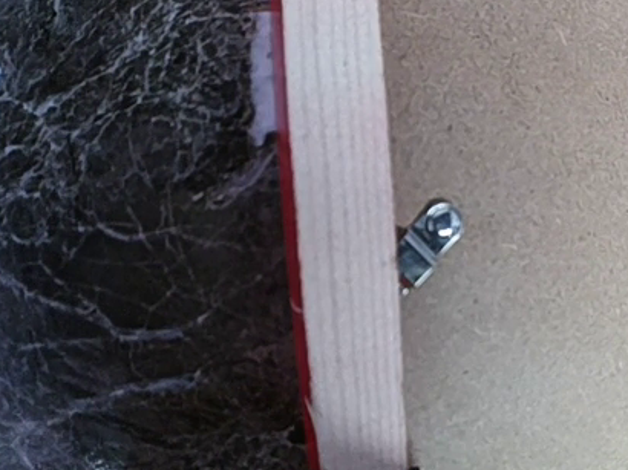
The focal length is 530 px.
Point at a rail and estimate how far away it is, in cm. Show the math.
Position in the image: (336, 156)
Opposite edges: (296, 219), (394, 214)
Apparent size = sqrt((394 - 296)^2 + (219 - 214)^2) = 98 px
True size ≈ 1.5 cm
Depth = focal length * true size / apparent size = 530 * 1.5 / 98 = 8.1 cm
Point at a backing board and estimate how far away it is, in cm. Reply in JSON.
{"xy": [611, 233], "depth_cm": 10.4}
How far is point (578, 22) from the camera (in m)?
0.099
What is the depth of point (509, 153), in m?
0.098
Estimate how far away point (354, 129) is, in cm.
7.9
